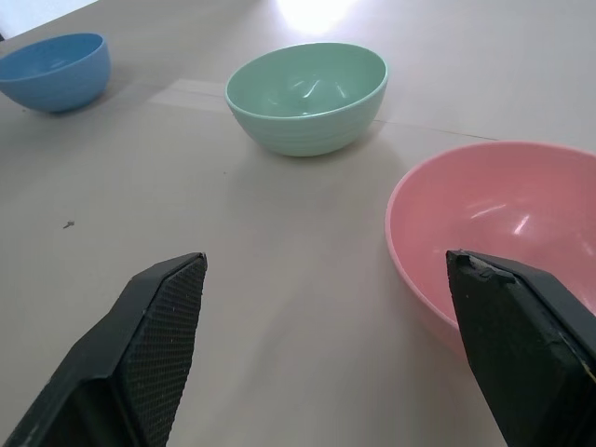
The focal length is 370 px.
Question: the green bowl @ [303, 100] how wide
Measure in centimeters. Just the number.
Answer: 11.2

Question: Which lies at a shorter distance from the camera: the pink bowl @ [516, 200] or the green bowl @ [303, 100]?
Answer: pink bowl

